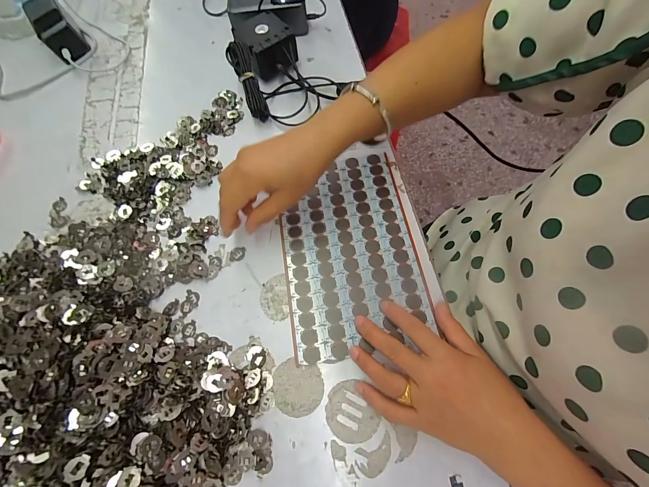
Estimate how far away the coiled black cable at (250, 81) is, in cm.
42.1
